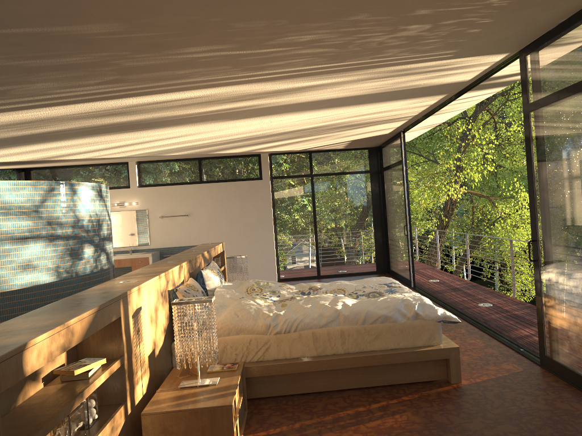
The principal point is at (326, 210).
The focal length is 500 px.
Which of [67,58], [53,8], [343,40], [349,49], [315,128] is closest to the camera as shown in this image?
[53,8]

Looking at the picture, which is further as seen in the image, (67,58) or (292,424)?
(292,424)

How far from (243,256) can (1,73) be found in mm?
4128

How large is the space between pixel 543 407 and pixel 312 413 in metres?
1.47

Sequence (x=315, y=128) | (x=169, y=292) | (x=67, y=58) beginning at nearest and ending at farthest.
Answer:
(x=67, y=58) → (x=169, y=292) → (x=315, y=128)

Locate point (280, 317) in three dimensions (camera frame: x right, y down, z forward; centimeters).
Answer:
(-34, 80, 376)

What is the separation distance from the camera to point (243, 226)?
9523 millimetres

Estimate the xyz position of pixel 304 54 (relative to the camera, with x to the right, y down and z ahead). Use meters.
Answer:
(-0.12, -0.85, 2.75)

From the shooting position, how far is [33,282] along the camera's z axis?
3886 mm

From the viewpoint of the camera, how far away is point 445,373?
3780 mm

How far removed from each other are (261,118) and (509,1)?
2276 millimetres

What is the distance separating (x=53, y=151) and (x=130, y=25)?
2.28 meters

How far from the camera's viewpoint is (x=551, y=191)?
3618 millimetres

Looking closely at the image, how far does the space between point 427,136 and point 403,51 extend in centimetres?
1459

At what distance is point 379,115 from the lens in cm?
570

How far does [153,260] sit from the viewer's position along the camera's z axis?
8906 mm

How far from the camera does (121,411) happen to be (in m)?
2.55

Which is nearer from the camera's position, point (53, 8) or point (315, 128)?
point (53, 8)

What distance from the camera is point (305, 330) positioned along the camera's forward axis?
372cm

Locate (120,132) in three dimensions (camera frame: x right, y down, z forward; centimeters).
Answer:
(-148, -56, 360)

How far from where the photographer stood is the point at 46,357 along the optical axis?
1.82 m

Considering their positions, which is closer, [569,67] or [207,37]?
[207,37]

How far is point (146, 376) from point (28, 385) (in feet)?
3.11
